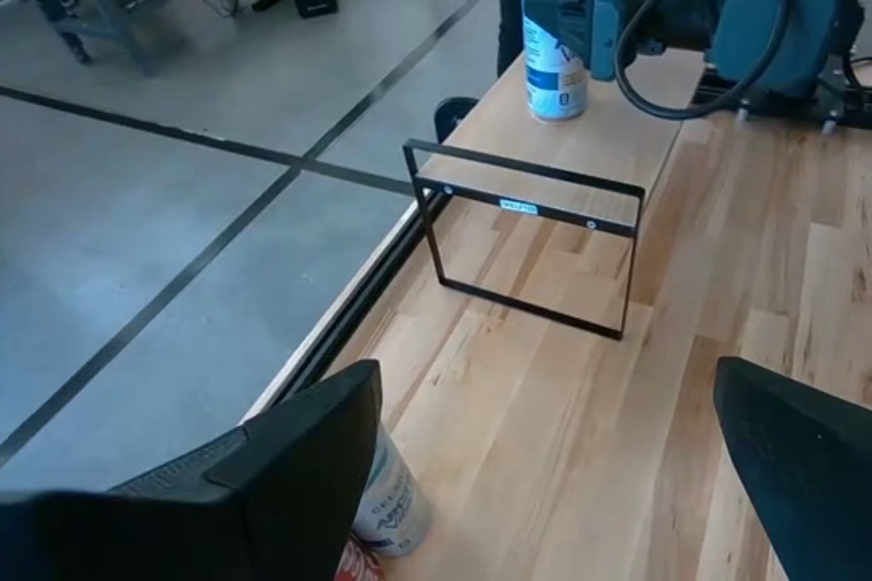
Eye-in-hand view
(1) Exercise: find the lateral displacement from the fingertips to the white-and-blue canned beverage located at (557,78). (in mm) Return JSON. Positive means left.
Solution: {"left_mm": -37}
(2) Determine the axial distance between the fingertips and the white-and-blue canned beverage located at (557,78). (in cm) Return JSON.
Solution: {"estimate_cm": 40.3}
